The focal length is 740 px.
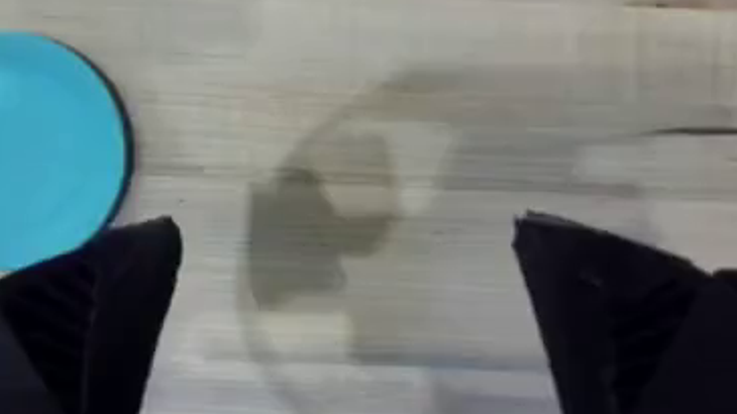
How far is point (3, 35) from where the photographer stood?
347 millimetres

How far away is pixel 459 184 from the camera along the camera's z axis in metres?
0.361

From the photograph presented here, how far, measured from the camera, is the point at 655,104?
35.8cm

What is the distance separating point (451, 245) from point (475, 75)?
0.273ft

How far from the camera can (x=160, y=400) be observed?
0.370 metres

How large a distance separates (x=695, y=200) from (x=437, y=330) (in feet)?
0.458

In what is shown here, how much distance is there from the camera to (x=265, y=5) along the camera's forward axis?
353 millimetres

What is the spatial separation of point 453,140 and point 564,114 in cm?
5.5

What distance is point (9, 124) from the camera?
351 mm

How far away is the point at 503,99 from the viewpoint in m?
0.358

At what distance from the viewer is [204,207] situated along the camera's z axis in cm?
36.1

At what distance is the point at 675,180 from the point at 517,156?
7.7 centimetres

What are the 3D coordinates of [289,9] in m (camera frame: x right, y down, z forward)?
(-0.038, -0.096, 0.353)

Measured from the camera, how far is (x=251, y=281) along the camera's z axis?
1.196ft

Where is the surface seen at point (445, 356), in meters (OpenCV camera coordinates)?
(0.038, 0.073, 0.369)

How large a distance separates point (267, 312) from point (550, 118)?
16.7 centimetres

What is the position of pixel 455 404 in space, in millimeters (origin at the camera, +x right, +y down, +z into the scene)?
(43, 98, 371)

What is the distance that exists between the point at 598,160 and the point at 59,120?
261 mm
